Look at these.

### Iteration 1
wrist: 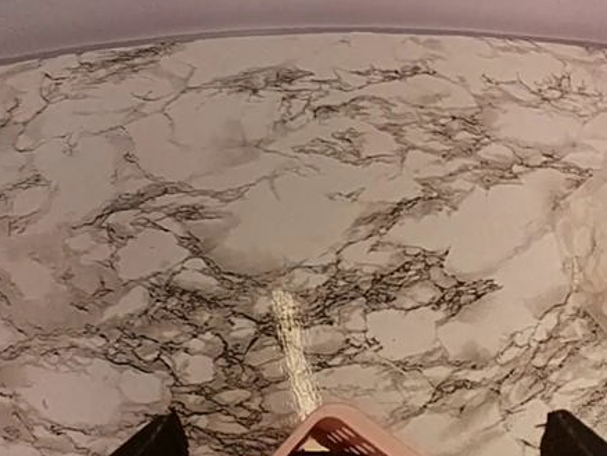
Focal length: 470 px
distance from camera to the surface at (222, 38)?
approximately 18.8 inches

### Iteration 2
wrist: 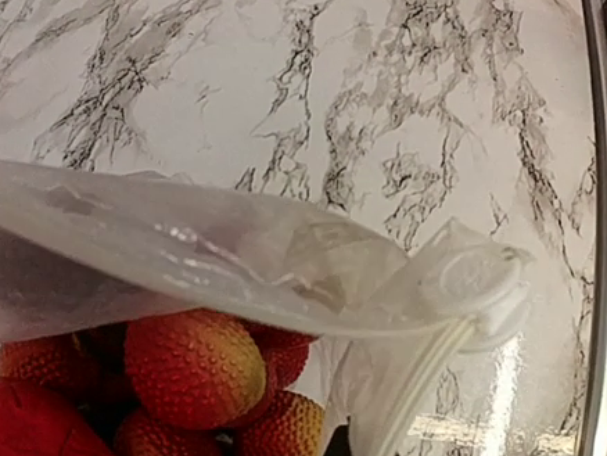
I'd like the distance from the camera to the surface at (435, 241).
approximately 9.7 inches
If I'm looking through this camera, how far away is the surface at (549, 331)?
approximately 9.0 inches

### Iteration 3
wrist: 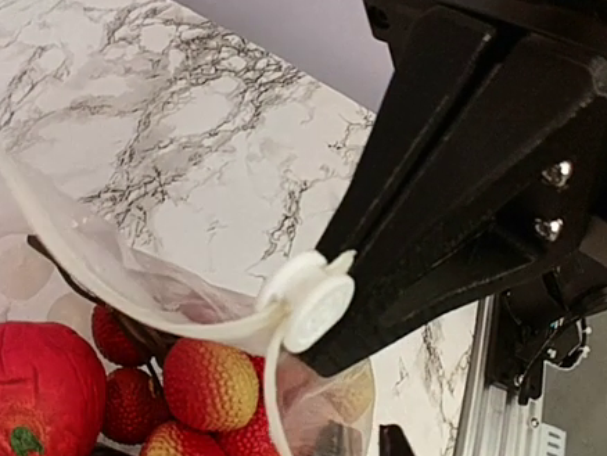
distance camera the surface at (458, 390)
approximately 15.2 inches
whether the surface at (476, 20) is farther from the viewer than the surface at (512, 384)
no
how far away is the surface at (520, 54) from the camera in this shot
approximately 3.0 inches
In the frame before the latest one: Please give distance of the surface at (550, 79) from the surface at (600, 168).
approximately 2.9 inches
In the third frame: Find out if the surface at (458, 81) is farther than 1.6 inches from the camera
yes

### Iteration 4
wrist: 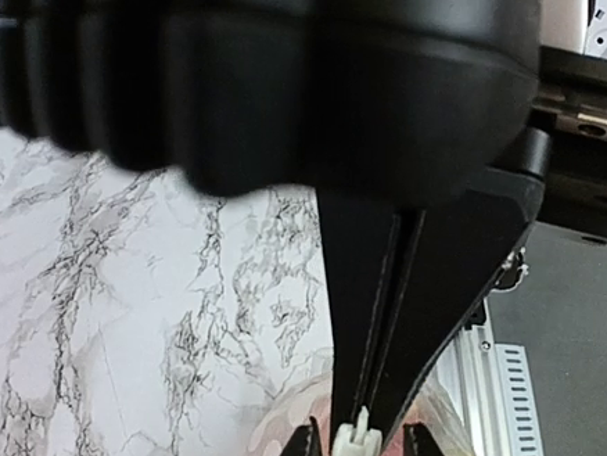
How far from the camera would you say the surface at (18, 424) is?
approximately 12.6 inches
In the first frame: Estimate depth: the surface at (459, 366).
approximately 13.5 inches
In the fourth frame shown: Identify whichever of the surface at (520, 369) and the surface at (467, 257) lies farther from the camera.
the surface at (520, 369)
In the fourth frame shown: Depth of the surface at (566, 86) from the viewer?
approximately 3.1 inches
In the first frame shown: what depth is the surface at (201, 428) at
approximately 11.9 inches
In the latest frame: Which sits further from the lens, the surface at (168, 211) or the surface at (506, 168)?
the surface at (168, 211)
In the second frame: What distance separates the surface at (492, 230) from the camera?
approximately 9.9 inches
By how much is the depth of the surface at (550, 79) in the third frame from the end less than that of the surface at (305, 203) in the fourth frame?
10.1 inches
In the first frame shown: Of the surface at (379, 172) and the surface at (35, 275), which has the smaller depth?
the surface at (35, 275)
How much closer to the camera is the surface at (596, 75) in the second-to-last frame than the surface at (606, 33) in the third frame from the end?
8.9 inches
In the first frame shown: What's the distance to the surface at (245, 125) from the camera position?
approximately 16.7 inches
